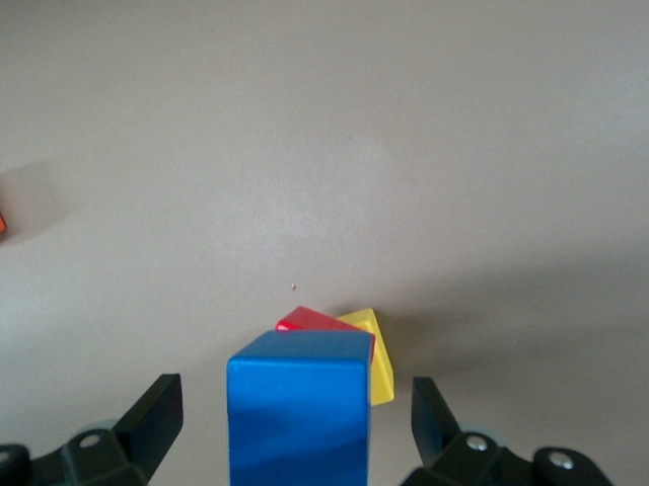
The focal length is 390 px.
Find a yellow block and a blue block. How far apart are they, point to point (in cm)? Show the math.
Yellow block: pixel (363, 319), depth ≈ 25.3 cm
Blue block: pixel (298, 384), depth ≈ 13.4 cm
Gap across the image ≈ 3.3 cm
Depth gap = 25.3 - 13.4 = 11.9 cm
Straight-line distance = √(gap across the image² + depth gap²) = √(3.3² + 11.9²) = 12.3 cm
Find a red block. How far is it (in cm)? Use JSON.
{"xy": [302, 319], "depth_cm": 21.0}
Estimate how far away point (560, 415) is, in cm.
25.9
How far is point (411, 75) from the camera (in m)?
0.275
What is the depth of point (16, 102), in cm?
32.2
